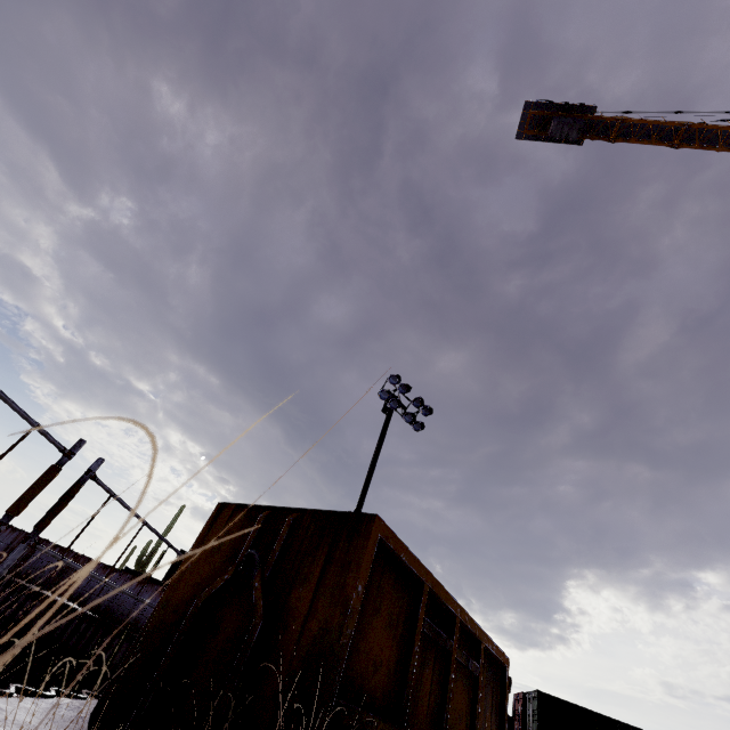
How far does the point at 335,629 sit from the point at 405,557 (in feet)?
2.76

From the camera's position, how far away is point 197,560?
3174 mm

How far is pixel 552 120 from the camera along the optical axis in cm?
3562

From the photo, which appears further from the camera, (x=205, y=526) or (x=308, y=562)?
(x=205, y=526)

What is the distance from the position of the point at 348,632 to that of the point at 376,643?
1.60 feet

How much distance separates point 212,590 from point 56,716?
125 centimetres

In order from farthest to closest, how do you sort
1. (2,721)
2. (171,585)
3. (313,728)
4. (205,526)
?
(205,526) → (171,585) → (2,721) → (313,728)

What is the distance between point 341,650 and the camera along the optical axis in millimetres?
2121

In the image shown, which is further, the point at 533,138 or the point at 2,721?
the point at 533,138

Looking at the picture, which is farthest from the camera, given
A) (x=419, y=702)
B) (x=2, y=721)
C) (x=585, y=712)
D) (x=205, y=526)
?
(x=585, y=712)

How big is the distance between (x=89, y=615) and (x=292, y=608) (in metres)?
24.1

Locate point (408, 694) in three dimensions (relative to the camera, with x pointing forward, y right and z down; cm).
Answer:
(264, 32, 238)

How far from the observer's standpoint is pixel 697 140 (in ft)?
112

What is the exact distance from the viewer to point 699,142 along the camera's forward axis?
34.5 metres

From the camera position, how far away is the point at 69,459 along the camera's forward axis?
251 cm

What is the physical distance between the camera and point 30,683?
666 inches

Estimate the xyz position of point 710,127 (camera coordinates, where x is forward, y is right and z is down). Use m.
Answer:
(33.19, 31.37, -21.62)

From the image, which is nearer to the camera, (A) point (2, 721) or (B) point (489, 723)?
(A) point (2, 721)

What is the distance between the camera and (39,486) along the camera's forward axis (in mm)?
2352

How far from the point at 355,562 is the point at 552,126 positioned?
4434 centimetres

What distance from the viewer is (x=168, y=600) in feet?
9.85

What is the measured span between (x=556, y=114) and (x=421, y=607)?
46.1 m

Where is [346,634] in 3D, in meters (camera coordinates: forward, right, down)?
(2.17, -0.11, 1.61)
